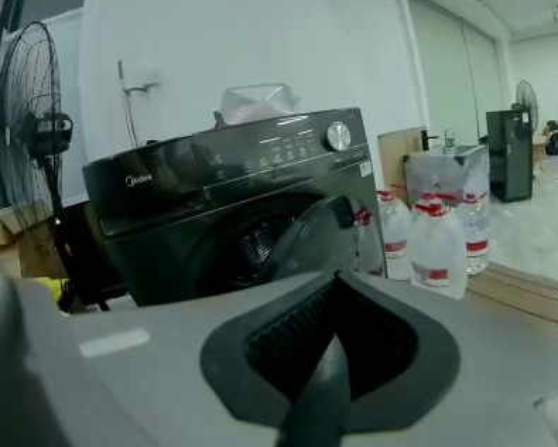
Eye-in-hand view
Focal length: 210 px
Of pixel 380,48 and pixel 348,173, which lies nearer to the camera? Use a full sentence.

Checking pixel 380,48 against pixel 348,173, the one with less depth is pixel 348,173.

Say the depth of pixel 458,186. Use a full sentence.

In camera coordinates, pixel 458,186 has a depth of 101.4 centimeters.

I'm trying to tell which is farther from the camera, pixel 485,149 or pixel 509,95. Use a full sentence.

Of the two, pixel 485,149 and pixel 509,95, the farther is pixel 509,95.

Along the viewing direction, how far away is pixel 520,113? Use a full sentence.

The distance from the camera to pixel 520,113 comes out to 104.7 centimeters.

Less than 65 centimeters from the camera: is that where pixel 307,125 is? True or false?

True.

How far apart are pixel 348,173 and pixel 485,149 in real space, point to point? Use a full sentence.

The vector from pixel 348,173 to pixel 485,149 has a length of 151.4 centimeters.

